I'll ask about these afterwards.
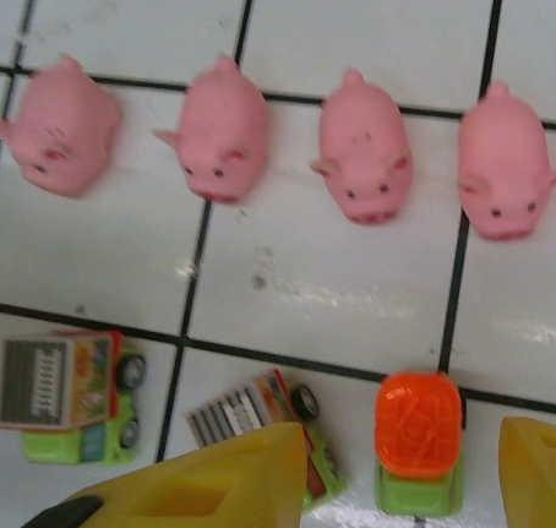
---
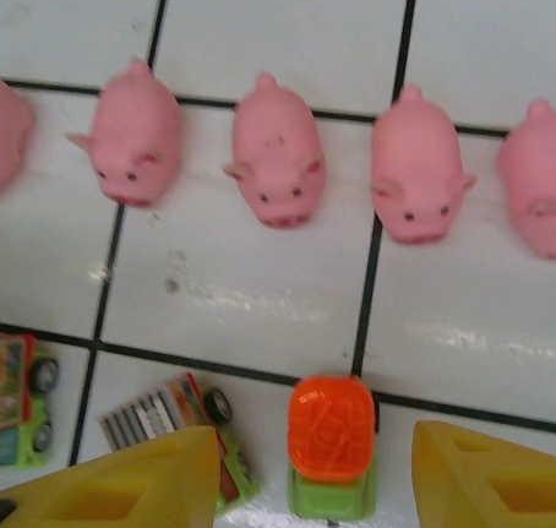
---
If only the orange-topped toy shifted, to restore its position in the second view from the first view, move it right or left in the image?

left

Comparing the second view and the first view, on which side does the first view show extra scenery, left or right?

left

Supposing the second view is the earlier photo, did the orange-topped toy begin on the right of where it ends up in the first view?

no

